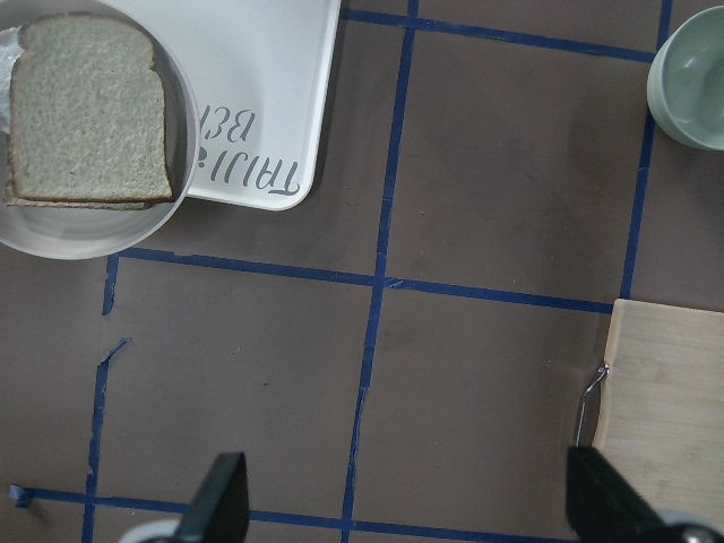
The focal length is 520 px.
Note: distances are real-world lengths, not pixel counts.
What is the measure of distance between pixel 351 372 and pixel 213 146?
245 millimetres

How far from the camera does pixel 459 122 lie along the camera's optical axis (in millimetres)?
483

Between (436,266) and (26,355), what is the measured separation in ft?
1.267

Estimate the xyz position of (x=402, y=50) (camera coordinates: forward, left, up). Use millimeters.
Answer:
(476, -30, 198)

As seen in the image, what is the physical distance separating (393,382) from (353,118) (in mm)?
250

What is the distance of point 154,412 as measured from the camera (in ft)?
1.598

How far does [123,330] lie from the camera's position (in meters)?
0.480

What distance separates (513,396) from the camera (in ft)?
1.654

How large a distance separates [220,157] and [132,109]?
11.3 cm

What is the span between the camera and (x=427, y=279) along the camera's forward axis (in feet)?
1.616

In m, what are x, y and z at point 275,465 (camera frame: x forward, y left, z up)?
(0.499, 0.089, -0.188)

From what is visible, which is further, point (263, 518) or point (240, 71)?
point (263, 518)

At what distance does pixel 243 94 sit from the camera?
1.549ft

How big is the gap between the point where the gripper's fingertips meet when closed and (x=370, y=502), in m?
0.385

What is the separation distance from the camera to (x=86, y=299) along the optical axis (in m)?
0.476

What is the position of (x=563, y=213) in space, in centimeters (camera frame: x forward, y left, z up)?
(49.3, -18.4, 5.2)

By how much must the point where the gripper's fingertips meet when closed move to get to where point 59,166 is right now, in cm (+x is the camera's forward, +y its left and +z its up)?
(20.6, 22.7, 13.1)

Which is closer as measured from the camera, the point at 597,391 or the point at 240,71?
the point at 240,71

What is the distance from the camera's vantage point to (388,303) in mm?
493

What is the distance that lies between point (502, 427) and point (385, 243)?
21.1 centimetres

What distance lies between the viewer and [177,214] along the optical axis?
1.566 feet

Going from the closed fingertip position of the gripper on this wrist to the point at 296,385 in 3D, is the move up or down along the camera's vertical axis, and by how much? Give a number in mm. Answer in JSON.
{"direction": "down", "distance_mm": 51}

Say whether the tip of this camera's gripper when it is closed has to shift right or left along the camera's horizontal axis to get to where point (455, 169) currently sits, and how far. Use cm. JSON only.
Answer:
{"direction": "right", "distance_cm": 7.0}

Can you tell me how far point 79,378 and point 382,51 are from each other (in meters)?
0.409
